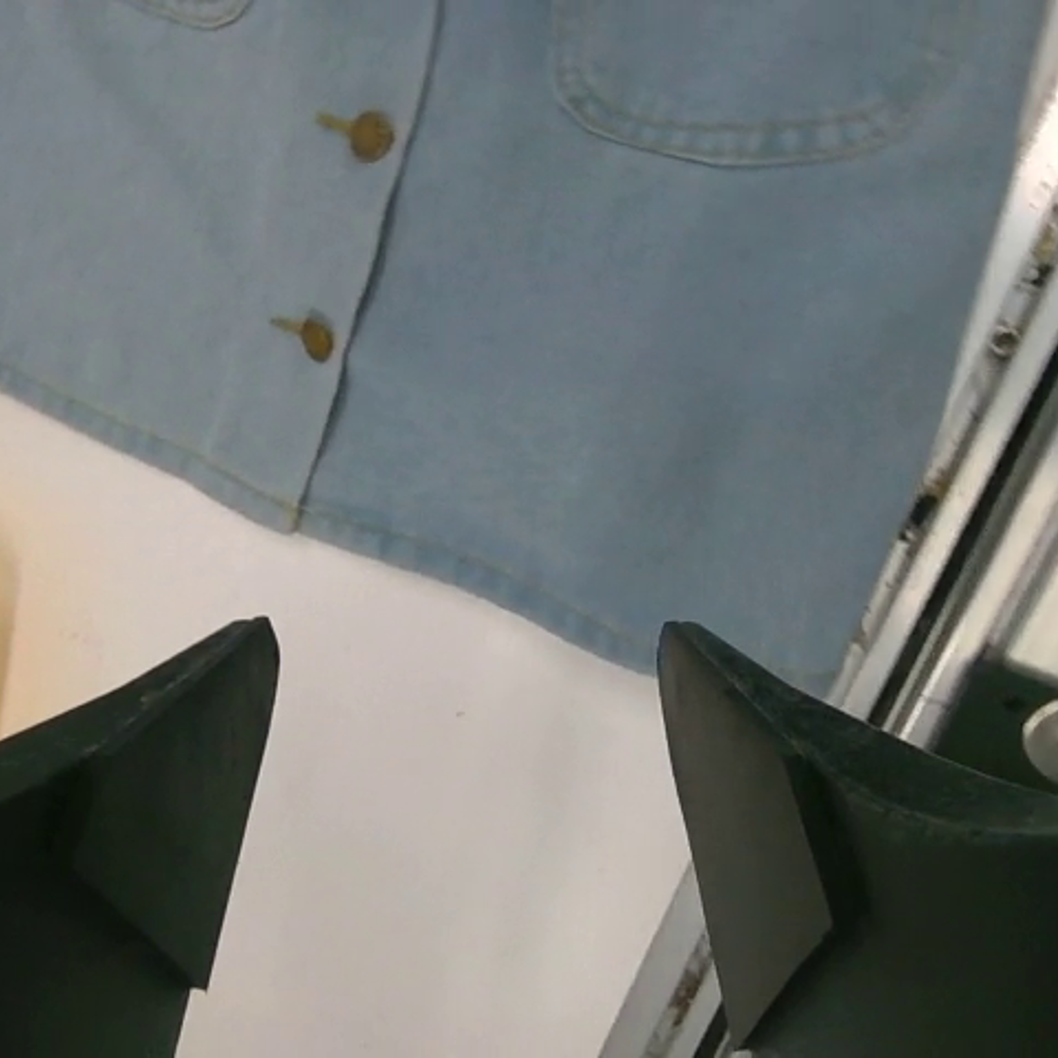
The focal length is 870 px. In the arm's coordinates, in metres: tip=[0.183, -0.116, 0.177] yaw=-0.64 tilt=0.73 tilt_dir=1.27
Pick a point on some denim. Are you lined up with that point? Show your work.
Denim: at (640, 292)
Spot straight below the gripper: (620, 491)
Error right in the picture ≈ 0.005 m
Error up in the picture ≈ 0.069 m
Picture right, in the arm's axes = (cos(yaw), sin(yaw)) = (cos(-0.64), sin(-0.64)) = (0.802, -0.597)
Picture up, in the arm's axes = (-sin(yaw), cos(yaw)) = (0.597, 0.802)
Move = error right * picture right + error up * picture up = 0.005 * (0.802, -0.597) + 0.069 * (0.597, 0.802) = (0.045, 0.052) m
Goal = tip + move = (0.183, -0.116) + (0.045, 0.052) = (0.228, -0.064) m
Distance to move = sqrt(0.045^2 + 0.052^2) = 0.069 m
Lined up (within 0.02 m)? 0.069 >= 0.02, so no
